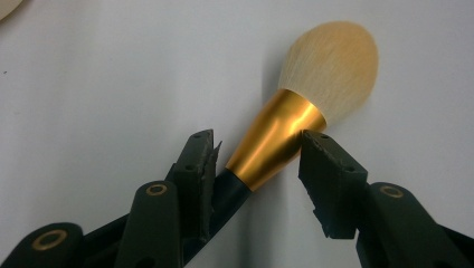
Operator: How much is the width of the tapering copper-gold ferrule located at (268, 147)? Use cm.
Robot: Something like 2.1 centimeters.
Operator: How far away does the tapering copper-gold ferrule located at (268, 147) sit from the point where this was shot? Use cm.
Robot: The depth is 9.3 centimeters.
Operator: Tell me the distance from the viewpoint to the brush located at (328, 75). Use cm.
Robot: 9.5 centimeters from the camera.
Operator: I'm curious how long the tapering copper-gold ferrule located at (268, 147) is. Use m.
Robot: close to 0.040 meters
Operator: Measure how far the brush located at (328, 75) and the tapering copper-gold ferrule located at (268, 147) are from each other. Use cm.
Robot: Close to 3.7 centimeters.
